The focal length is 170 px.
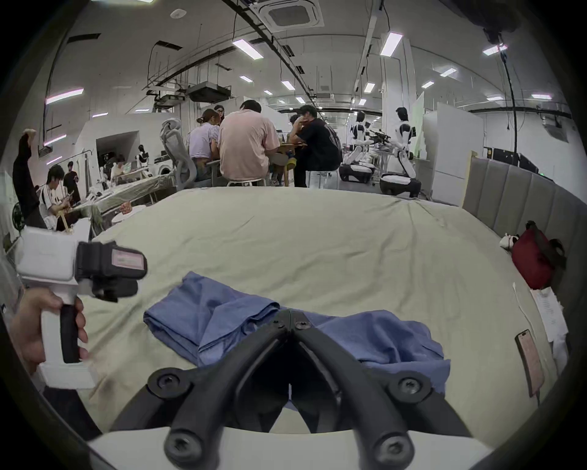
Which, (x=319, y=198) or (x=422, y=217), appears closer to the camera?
(x=422, y=217)

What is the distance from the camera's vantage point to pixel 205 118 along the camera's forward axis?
1470mm

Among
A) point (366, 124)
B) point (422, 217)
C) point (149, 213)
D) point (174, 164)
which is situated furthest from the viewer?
point (366, 124)

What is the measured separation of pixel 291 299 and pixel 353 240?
258 millimetres

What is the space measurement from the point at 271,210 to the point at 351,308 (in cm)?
49.3

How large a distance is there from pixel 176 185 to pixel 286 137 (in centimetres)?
134.0

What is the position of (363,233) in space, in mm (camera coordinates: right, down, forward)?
(205, -4, 482)

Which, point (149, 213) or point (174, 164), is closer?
point (149, 213)

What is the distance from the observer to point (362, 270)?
343mm

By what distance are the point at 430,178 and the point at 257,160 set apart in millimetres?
2935

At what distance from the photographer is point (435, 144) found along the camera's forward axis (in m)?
2.009

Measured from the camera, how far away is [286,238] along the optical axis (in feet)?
1.529

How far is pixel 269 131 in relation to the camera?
1.291 metres

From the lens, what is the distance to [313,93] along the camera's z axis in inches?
244.18

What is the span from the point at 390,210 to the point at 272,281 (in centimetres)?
60.2

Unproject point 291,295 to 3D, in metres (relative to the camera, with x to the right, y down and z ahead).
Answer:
(-0.004, 0.104, 0.290)

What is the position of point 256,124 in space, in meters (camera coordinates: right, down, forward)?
(-0.295, -0.890, 1.202)

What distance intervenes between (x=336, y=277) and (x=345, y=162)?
3679 millimetres

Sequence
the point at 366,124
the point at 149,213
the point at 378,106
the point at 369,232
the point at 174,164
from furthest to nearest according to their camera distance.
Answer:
1. the point at 378,106
2. the point at 366,124
3. the point at 174,164
4. the point at 149,213
5. the point at 369,232

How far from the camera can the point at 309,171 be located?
1.985 metres

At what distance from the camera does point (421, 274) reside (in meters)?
0.315

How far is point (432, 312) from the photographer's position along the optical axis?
0.737 feet

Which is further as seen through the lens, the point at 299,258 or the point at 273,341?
the point at 299,258
